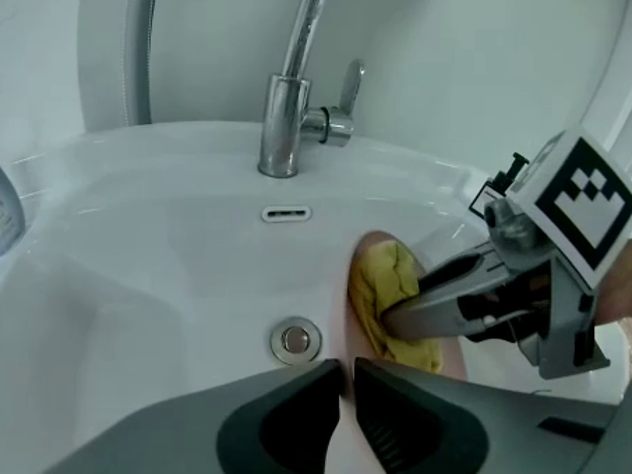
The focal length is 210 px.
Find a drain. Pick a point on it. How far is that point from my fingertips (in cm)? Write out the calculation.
Where the fingertips would meet: pixel (358, 350), depth ≈ 11.0 cm
Drain: pixel (295, 340), depth ≈ 24.3 cm
Forward = object depth - fingertip depth = 24.3 - 11.0 = 13.3 cm
Right of the fingertips ≈ -6.7 cm
Down from the fingertips ≈ 5.3 cm
Straight-line distance = sqrt(forward^2 + right^2 + down^2) = sqrt(13.3^2 + (-6.7)^2 + 5.3^2) = 15.8 cm
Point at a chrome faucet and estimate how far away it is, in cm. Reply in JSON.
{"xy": [289, 119], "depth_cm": 18.8}
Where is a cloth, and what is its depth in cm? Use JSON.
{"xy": [385, 273], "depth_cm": 15.6}
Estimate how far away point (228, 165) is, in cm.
21.6
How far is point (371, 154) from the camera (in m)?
0.30
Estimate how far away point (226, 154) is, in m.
0.23
